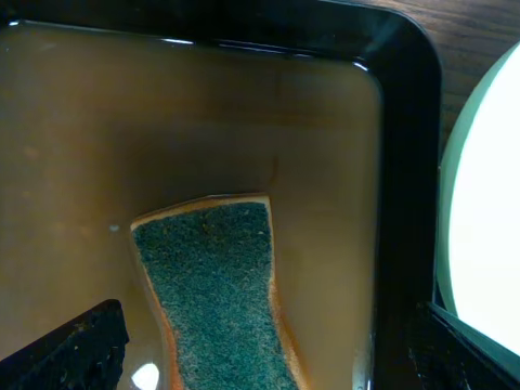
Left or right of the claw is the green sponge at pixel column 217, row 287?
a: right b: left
b
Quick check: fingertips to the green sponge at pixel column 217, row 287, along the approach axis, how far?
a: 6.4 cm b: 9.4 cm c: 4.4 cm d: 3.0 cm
d
